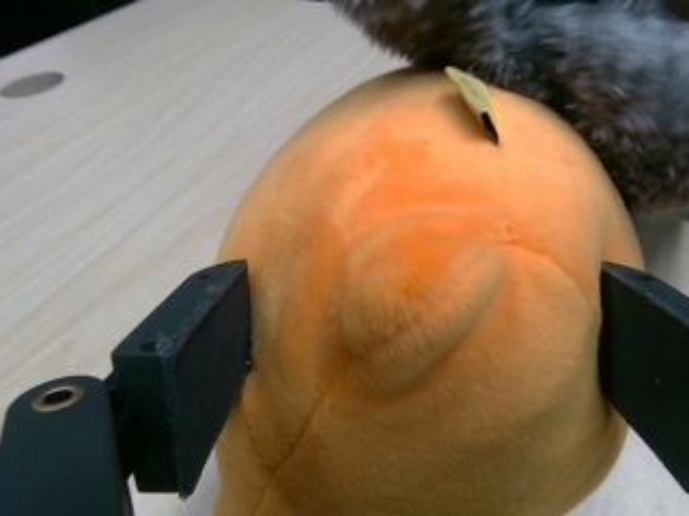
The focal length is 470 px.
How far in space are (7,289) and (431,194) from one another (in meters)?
0.230

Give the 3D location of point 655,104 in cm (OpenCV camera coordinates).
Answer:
(6.8, -3.4, 9.7)

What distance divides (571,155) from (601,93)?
0.72 inches

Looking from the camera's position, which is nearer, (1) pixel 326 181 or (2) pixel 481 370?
(2) pixel 481 370

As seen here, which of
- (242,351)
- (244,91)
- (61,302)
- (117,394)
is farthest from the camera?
(244,91)

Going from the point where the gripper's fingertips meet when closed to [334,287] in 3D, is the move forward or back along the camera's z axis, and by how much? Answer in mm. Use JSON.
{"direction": "back", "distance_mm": 25}

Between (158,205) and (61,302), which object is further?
(158,205)

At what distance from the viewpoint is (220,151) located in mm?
300

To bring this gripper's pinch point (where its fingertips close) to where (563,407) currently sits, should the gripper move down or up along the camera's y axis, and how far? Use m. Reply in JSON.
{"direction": "down", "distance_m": 0.017}

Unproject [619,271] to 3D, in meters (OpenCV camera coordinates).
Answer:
(0.049, 0.002, 0.080)

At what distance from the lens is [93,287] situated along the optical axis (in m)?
0.226

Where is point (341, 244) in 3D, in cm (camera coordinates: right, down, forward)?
(0.0, -0.3, 8.9)

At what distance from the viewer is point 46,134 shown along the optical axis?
34.0cm

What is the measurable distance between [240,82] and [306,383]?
338mm

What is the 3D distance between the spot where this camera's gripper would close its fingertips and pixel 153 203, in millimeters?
201

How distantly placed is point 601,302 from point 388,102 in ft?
0.180

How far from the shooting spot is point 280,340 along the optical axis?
0.084m

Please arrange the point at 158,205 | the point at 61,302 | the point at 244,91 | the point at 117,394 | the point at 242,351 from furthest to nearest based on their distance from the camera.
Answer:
the point at 244,91 → the point at 158,205 → the point at 61,302 → the point at 242,351 → the point at 117,394

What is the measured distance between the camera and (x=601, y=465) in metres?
0.085

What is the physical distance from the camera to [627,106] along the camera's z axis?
0.099 m

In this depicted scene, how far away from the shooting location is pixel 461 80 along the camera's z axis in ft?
0.289

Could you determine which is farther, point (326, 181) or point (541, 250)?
point (326, 181)

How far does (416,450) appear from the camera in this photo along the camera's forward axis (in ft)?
0.244

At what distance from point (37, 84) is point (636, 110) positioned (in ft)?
1.506

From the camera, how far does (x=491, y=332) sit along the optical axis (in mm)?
71

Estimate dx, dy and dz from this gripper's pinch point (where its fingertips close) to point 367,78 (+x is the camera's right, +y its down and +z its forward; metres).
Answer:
(0.001, -0.144, 0.242)
